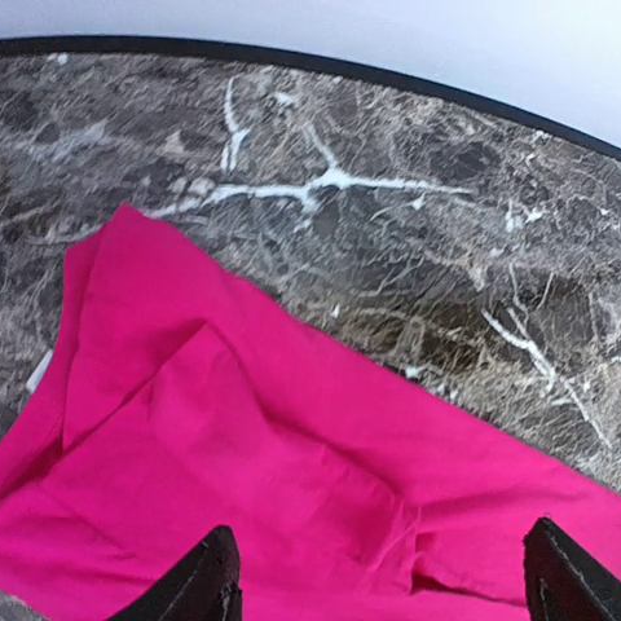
With respect to the gripper, is the garment at x=190, y=410 located on the left or on the right?
[A] right [B] left
Answer:
B
By how much should the gripper move forward to bring its tips level with the garment at x=190, y=410?
[A] 22 centimetres [B] 5 centimetres [C] 10 centimetres
Answer:
C
